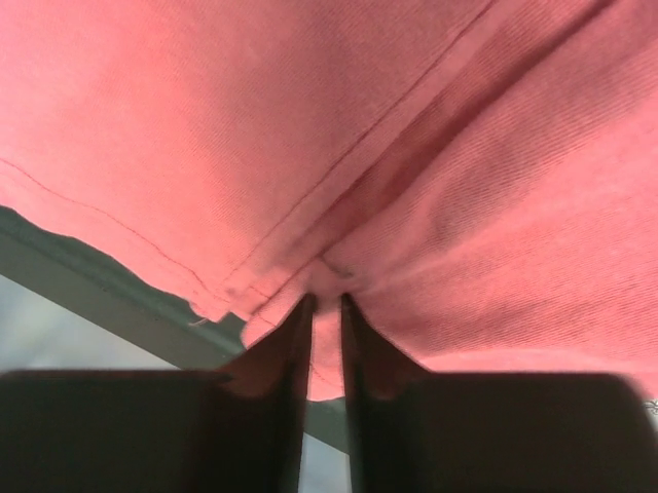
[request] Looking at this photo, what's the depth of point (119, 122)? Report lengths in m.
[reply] approx. 0.119 meters
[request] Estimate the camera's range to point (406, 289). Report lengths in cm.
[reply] approx. 12.3 centimeters
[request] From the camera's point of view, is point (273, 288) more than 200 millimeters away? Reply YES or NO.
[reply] NO
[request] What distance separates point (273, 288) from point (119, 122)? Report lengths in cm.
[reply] approx. 7.5 centimeters
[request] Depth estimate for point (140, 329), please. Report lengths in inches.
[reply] approx. 9.0 inches
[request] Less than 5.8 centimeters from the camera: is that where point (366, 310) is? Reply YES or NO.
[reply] NO
